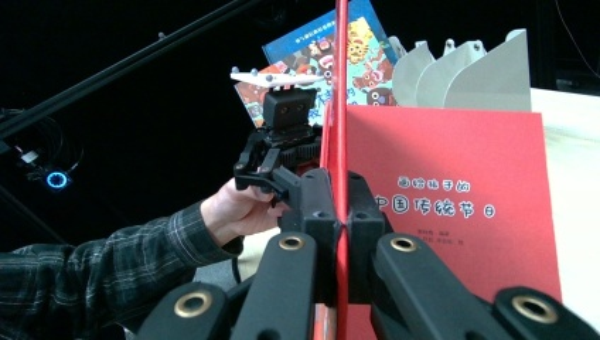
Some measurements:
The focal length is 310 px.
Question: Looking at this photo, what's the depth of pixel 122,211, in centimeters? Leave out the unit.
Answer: 124.1

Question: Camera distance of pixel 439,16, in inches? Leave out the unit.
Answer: 46.5

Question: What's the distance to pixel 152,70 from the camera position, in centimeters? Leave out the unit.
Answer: 105.5

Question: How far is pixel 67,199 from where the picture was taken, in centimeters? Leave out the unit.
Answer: 112.1

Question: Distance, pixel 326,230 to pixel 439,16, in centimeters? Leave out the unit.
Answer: 136.8

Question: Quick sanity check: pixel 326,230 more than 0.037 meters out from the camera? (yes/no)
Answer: yes

